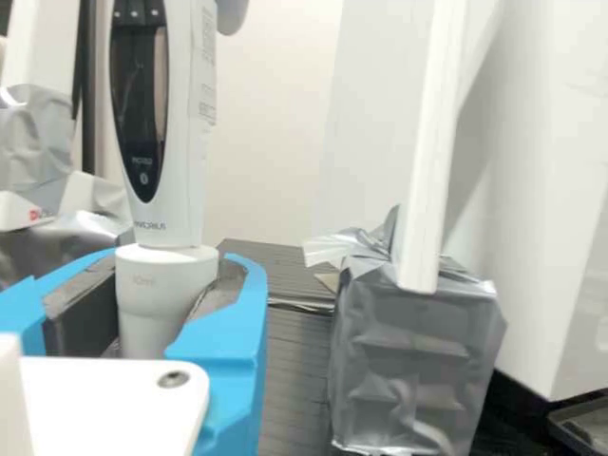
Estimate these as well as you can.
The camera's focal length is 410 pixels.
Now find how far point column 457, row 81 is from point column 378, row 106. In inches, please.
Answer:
The direct distance between point column 378, row 106 and point column 457, row 81 works out to 8 in.
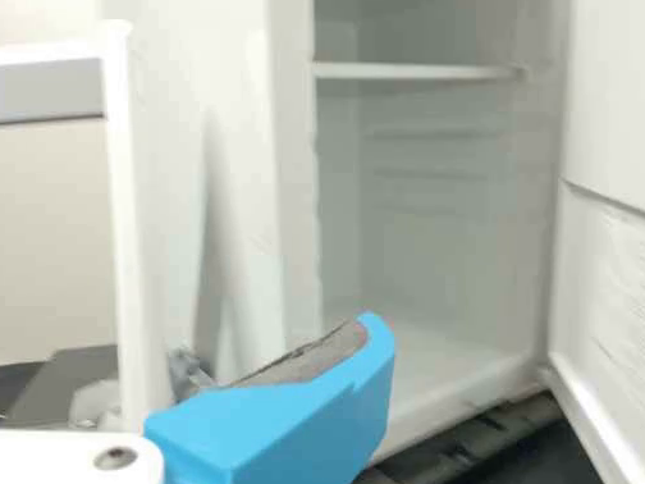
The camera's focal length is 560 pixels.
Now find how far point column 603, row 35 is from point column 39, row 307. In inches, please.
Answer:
The direct distance between point column 39, row 307 and point column 603, row 35 works out to 47 in.
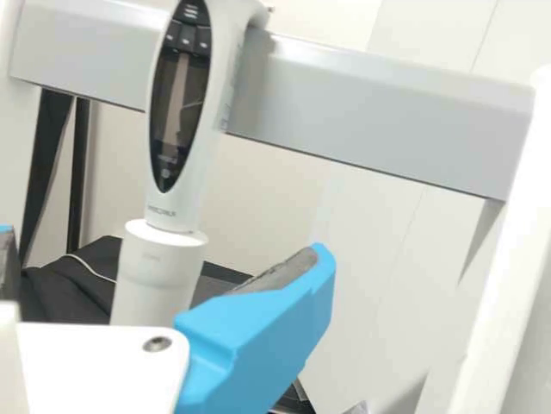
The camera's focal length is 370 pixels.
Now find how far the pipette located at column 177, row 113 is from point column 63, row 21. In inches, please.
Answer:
The direct distance between point column 63, row 21 and the pipette located at column 177, row 113 works out to 4 in.
